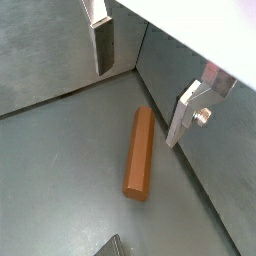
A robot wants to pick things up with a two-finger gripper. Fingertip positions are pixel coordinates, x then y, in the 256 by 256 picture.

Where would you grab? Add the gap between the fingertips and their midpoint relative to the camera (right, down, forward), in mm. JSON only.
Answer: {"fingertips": [[121, 149], [158, 158]], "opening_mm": 55, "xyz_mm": [22, 27, 229]}

